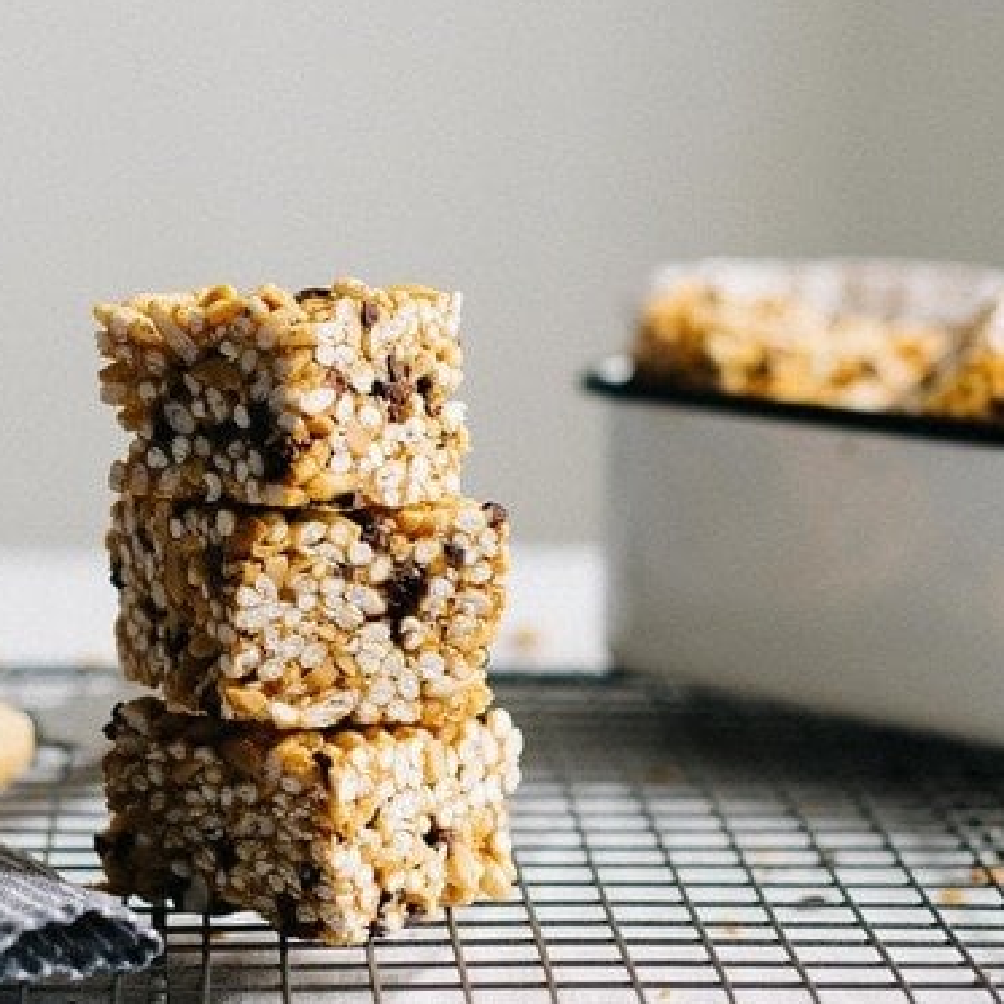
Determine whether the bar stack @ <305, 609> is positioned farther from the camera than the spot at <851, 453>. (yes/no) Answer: no
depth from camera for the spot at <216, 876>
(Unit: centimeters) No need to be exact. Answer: 48 centimeters
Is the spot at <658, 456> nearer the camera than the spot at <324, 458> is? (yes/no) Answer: no
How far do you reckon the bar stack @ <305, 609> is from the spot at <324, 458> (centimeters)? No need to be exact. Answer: 2 centimeters
